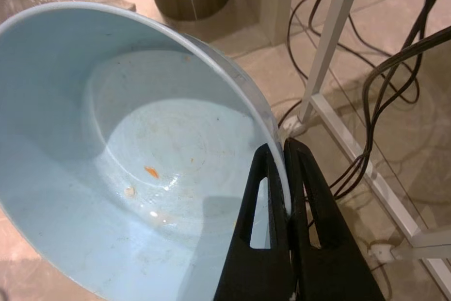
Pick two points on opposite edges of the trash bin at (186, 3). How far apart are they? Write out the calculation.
Real span: about 18.6 cm
Edges: (155, 3), (225, 3)
Apparent span = 225 - 155 = 70 px
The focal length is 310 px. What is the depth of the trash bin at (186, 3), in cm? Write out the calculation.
Distance = focal length * real span / apparent span = 310 * 18.6 / 70 = 82.4 cm
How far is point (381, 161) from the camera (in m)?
0.734
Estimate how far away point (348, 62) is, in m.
0.814
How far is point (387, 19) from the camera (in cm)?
85.3
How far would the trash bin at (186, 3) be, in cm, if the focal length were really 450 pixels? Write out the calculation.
Distance = focal length * real span / apparent span = 450 * 18.6 / 70 = 119.6 cm
